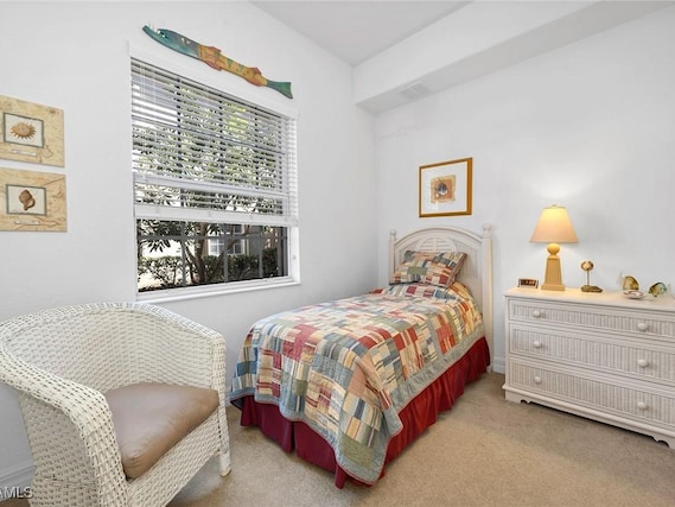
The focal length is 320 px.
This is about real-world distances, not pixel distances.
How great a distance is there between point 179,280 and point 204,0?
1943 mm

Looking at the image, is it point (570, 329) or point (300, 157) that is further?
point (300, 157)

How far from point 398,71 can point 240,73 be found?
147cm

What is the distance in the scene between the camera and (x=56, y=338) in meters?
1.40

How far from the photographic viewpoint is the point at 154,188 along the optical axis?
6.59 feet

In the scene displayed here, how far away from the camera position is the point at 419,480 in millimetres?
1545

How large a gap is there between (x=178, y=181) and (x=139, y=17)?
0.96 metres

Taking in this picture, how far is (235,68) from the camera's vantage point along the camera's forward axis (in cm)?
236

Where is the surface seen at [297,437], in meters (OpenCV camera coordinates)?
(-0.22, 0.97, 1.70)

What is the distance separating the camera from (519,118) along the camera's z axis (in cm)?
274

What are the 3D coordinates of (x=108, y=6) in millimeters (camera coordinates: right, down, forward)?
(-1275, -1372, 1763)

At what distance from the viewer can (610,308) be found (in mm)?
1934

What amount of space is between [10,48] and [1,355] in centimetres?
141

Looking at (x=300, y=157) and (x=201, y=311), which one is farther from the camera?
(x=300, y=157)

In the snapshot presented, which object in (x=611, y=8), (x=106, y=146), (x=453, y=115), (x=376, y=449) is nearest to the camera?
(x=376, y=449)

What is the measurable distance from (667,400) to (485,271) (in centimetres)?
134

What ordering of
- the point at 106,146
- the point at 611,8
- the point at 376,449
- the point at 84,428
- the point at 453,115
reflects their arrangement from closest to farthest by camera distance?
the point at 84,428 < the point at 376,449 < the point at 106,146 < the point at 611,8 < the point at 453,115

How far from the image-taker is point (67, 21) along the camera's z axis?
163cm

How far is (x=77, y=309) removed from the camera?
1510 mm

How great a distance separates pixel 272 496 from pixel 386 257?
2.59 meters

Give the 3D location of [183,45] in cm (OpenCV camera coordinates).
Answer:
(-100, -134, 206)

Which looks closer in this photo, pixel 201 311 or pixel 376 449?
pixel 376 449

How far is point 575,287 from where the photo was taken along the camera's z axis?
2.48m
